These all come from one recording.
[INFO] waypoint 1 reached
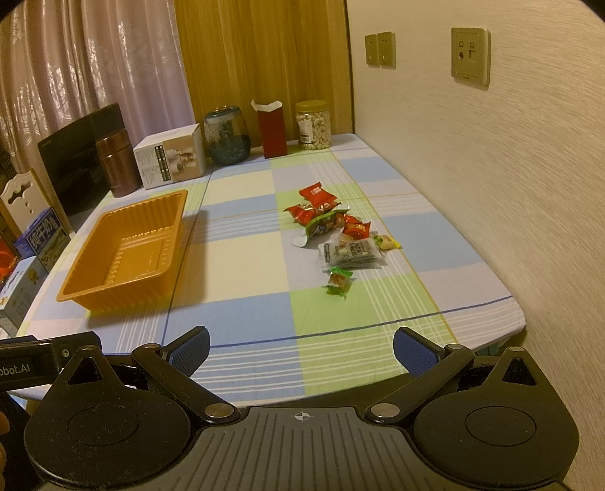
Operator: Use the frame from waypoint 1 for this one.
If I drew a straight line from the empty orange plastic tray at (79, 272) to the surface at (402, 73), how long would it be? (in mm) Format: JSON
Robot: {"estimate_mm": 721}
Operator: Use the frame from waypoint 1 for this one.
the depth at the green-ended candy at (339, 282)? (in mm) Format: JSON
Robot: {"estimate_mm": 357}
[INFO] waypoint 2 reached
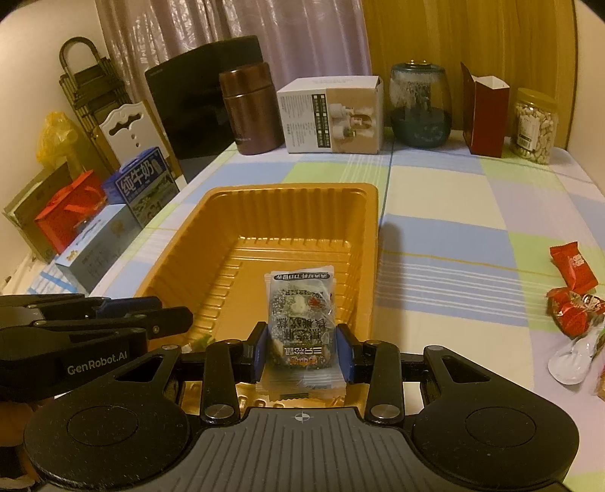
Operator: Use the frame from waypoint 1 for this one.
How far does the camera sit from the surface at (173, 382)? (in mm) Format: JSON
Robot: {"estimate_mm": 66}
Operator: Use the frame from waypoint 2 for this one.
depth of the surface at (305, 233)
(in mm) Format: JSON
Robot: {"estimate_mm": 345}
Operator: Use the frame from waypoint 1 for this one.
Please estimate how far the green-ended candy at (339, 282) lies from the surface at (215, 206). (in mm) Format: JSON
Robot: {"estimate_mm": 354}
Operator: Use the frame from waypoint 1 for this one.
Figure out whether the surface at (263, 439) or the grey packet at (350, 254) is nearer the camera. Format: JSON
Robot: {"estimate": "surface at (263, 439)"}
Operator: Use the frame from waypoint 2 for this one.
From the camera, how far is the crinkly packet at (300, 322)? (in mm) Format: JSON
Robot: {"estimate_mm": 142}
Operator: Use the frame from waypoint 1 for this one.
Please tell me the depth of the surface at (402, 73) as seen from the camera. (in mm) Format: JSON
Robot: {"estimate_mm": 465}
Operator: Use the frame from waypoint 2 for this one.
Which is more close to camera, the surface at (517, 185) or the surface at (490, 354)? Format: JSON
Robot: {"estimate": "surface at (490, 354)"}
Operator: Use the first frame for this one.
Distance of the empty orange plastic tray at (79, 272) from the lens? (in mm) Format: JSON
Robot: {"estimate_mm": 373}
